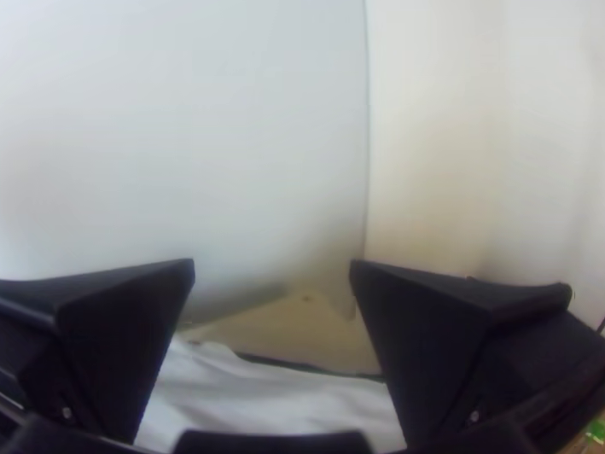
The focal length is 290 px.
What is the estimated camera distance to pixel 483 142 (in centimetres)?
51.9

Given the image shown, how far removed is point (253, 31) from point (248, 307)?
0.57m

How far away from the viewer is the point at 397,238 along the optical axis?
28.98 inches

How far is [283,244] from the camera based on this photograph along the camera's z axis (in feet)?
2.05

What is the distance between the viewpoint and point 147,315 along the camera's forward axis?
0.230 feet

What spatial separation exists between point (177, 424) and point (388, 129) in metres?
0.66

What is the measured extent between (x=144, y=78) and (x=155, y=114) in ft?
0.20

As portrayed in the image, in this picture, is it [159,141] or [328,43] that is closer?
[159,141]

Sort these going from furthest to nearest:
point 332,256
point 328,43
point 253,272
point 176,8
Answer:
point 332,256 → point 253,272 → point 328,43 → point 176,8

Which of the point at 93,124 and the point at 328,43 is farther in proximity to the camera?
the point at 328,43

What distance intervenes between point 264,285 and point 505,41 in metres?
0.75

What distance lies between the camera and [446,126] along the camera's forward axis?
0.56 meters

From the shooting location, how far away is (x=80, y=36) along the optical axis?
269mm

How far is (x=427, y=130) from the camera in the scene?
0.59m

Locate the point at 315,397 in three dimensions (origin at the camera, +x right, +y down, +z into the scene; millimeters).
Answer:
(12, 124, 187)

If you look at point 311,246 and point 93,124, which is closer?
point 93,124

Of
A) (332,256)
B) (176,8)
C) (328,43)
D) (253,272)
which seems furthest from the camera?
(332,256)

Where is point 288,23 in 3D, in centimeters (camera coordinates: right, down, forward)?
(-1.7, -36.1, 43.2)

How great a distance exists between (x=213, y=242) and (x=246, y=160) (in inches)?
6.51

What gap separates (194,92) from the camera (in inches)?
15.98

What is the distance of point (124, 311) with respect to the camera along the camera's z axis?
0.06 meters

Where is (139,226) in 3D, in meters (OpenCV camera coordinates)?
(-0.275, 0.005, 0.444)

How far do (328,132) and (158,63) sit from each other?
1.158 feet
